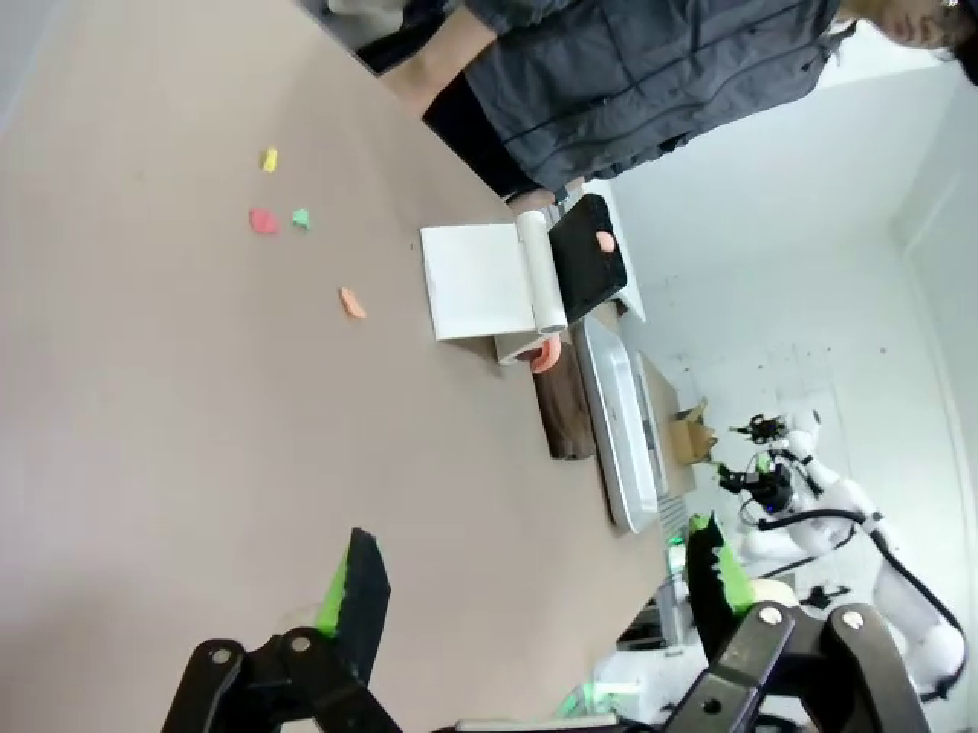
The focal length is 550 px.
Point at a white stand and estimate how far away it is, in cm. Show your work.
Position in the image: (491, 274)
Endpoints: (430, 301), (557, 281)
Apparent size = √((557 - 430)² + (301 - 281)²) = 129 px
Physical size ≈ 10.8 cm
Distance = focal length · physical size / apparent size = 550 · 10.8 / 129 = 46.0 cm
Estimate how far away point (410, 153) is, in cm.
47.5
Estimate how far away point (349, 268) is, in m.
0.355
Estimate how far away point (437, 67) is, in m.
0.599
